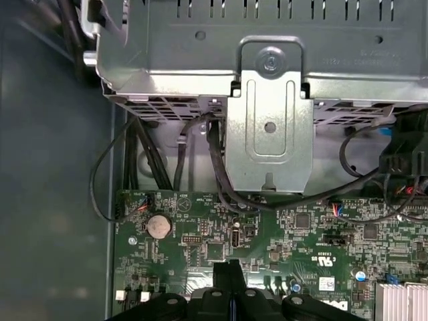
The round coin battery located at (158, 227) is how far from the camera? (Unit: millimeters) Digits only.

225

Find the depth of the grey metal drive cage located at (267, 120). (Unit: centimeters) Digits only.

14.8

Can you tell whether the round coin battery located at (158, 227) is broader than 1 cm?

Yes

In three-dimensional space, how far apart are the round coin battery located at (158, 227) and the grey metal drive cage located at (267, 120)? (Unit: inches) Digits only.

5.3

